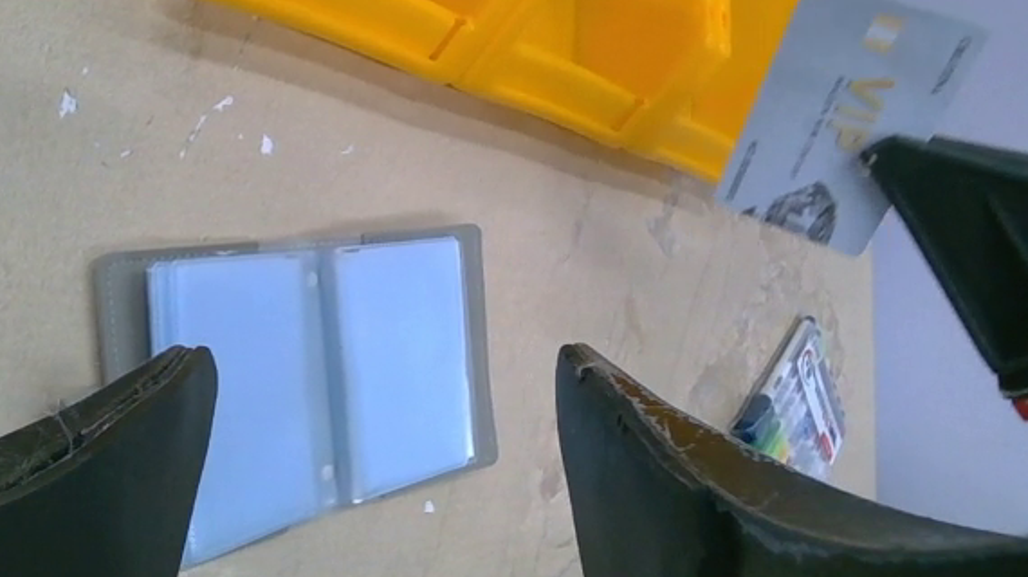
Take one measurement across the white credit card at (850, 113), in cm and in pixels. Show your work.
Physical size ≈ 8.0 cm
Edges: (799, 233), (898, 5)
Apparent size = √((898 - 799)² + (233 - 5)²) = 249 px
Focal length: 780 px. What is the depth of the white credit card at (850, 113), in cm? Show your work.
Depth = focal length · physical size / apparent size = 780 · 8.0 / 249 = 25.1 cm
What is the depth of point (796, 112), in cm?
25.5
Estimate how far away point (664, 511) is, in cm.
8.6
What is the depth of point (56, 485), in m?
0.083
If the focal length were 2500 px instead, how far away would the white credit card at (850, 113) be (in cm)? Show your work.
Depth = focal length · physical size / apparent size = 2500 · 8.0 / 249 = 80.3 cm
